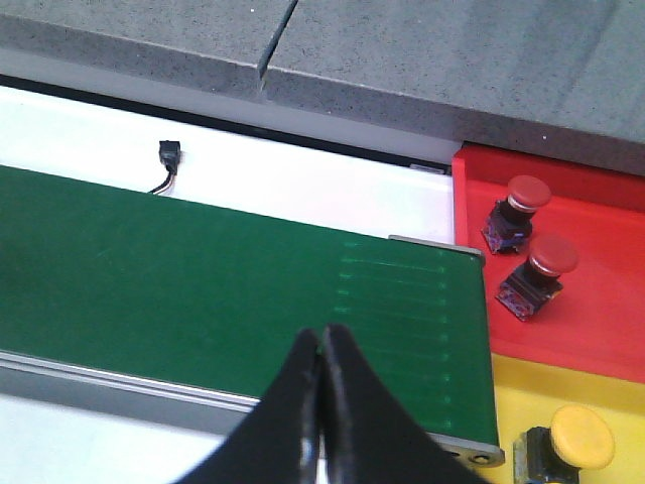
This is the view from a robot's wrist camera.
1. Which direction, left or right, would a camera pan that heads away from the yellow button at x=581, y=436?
left
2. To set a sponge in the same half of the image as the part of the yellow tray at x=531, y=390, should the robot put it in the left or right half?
right
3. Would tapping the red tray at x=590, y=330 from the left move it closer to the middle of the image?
no
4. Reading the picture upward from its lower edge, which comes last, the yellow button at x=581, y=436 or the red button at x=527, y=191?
the red button
